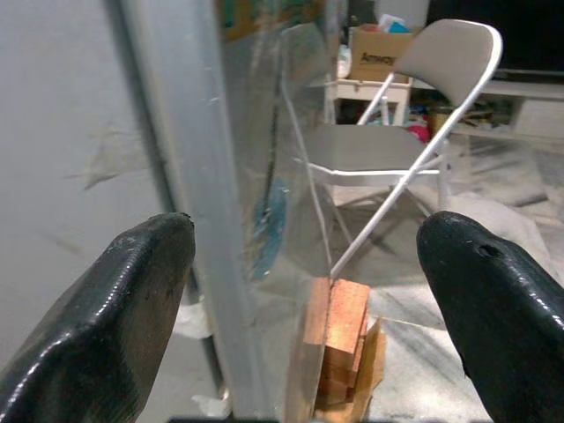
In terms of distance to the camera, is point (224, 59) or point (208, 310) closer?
point (224, 59)

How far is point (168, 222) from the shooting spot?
0.088 metres

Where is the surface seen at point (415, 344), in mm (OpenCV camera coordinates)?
(350, 355, 952)

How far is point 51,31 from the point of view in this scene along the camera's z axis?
0.156 meters

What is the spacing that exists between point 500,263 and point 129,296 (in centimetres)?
6.8

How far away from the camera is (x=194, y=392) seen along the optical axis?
30.9 cm

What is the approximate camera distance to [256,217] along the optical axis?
0.227 metres

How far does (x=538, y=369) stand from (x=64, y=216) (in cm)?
24.4

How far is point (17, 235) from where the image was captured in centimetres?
25.1

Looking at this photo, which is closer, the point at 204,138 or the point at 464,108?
the point at 204,138

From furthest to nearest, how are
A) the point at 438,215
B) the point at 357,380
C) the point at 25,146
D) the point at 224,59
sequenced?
the point at 357,380 > the point at 25,146 > the point at 224,59 > the point at 438,215

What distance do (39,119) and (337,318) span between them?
2.397ft

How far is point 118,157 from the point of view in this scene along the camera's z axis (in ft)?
0.605

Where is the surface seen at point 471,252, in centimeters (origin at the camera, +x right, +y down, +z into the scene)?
(3.9, 0.9, 7.5)

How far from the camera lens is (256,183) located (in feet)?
0.723

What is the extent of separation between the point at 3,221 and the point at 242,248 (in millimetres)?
175

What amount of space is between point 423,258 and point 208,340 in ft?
0.675

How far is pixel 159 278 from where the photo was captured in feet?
0.246

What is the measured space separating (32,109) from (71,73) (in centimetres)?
3.7

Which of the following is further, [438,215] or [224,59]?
[224,59]

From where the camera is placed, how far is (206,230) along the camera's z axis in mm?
198

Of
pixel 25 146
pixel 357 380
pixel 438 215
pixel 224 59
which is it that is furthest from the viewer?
pixel 357 380

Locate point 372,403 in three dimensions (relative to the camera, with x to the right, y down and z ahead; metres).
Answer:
(0.205, 0.448, 0.831)
